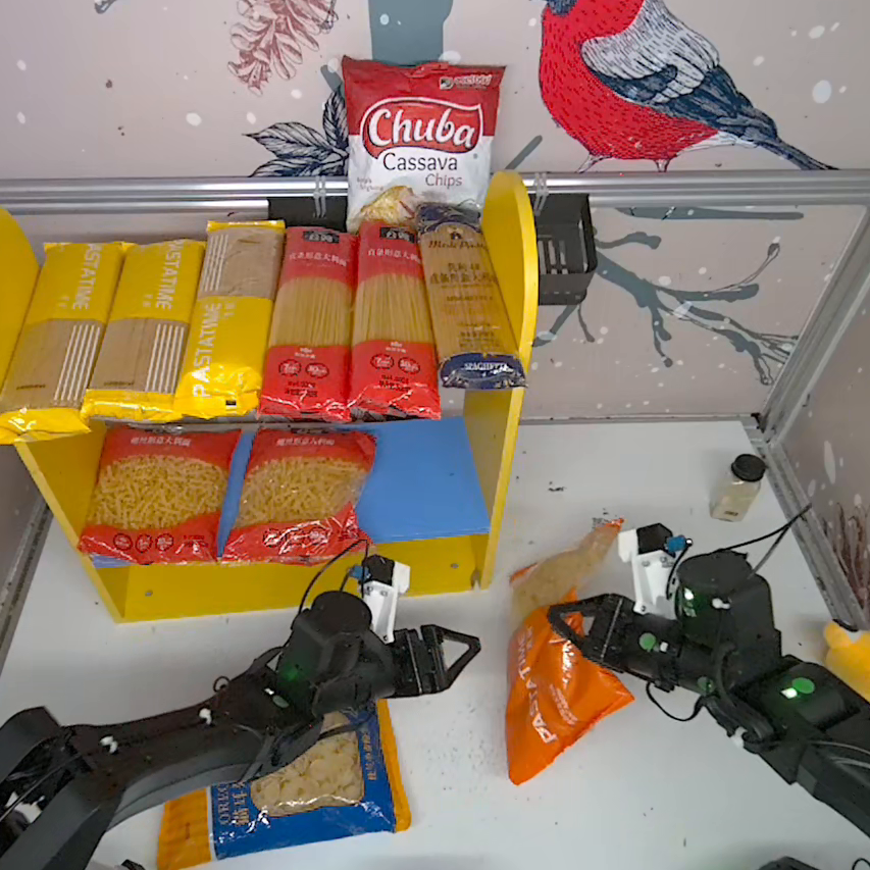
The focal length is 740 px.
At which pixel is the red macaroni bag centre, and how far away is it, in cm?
(158, 495), 91.1 cm
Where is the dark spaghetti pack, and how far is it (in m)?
(478, 348), 0.698 m
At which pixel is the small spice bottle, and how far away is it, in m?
(732, 501), 1.058 m
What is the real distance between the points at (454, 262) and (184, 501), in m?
0.43
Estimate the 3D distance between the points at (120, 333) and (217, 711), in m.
0.38
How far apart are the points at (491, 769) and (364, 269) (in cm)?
58.6
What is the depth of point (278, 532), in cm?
86.4
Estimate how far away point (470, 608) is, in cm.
100.6
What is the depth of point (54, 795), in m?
0.48
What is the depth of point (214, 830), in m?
0.79
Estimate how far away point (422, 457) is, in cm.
100.6
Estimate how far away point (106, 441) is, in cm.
98.7
